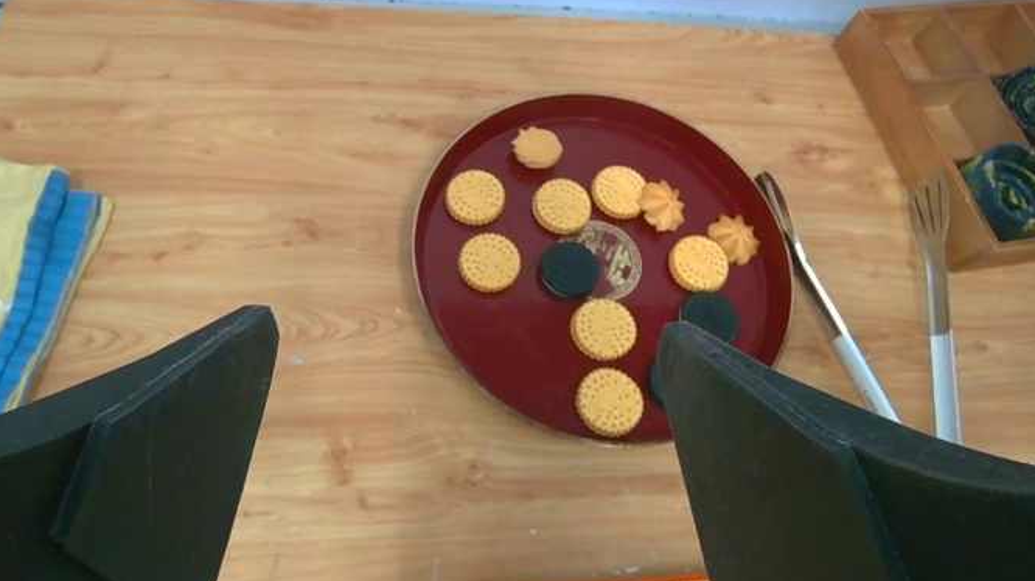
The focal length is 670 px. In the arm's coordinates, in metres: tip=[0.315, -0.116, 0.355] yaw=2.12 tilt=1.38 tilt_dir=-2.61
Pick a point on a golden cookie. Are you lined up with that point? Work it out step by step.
Golden cookie: pixel (608, 396)
Spot straight below the gripper: (416, 521)
Gap right in the image ≈ 0.132 m
Gap up in the image ≈ 0.086 m
Image right, in the arm's axes = (cos(yaw), sin(yaw)) = (cos(2.12), sin(2.12)) = (-0.522, 0.853)
Image up, in the arm's axes = (-sin(yaw), cos(yaw)) = (-0.853, -0.522)
Move = gap right × image right + gap up × image up = 0.132 × (-0.522, 0.853) + 0.086 × (-0.853, -0.522) = (-0.142, 0.068) m
Target = tip + move = (0.315, -0.116) + (-0.142, 0.068) = (0.173, -0.048) m
Distance to move = √((-0.142)² + 0.068²) = 0.157 m
Lined up (within 0.02 m)? 0.157 ≥ 0.02, so no
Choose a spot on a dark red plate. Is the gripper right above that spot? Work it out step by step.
Dark red plate: pixel (502, 330)
Spot straight below the gripper: (416, 521)
Gap right in the image ≈ 0.057 m
Gap up in the image ≈ 0.136 m
Image right, in the arm's axes = (cos(yaw), sin(yaw)) = (cos(2.12), sin(2.12)) = (-0.522, 0.853)
Image up, in the arm's axes = (-sin(yaw), cos(yaw)) = (-0.853, -0.522)
Move = gap right × image right + gap up × image up = 0.057 × (-0.522, 0.853) + 0.136 × (-0.853, -0.522) = (-0.146, -0.022) m
Target = tip + move = (0.315, -0.116) + (-0.146, -0.022) = (0.169, -0.138) m
Distance to move = √((-0.146)² + (-0.022)²) = 0.148 m
Lined up (within 0.02 m)? 0.148 ≥ 0.02, so no
